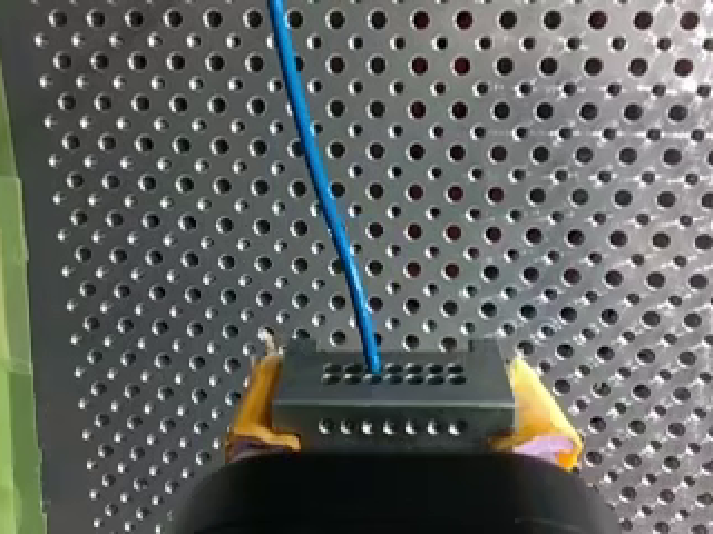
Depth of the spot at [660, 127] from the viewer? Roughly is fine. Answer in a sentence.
That's 31 centimeters.
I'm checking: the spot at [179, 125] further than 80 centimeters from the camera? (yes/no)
no
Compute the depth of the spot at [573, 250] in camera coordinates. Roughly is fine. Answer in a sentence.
It's about 33 centimeters away.
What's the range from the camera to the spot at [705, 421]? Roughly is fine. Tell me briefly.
Maybe 34 centimeters.
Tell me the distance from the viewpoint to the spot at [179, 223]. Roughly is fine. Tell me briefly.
36 centimeters, roughly.
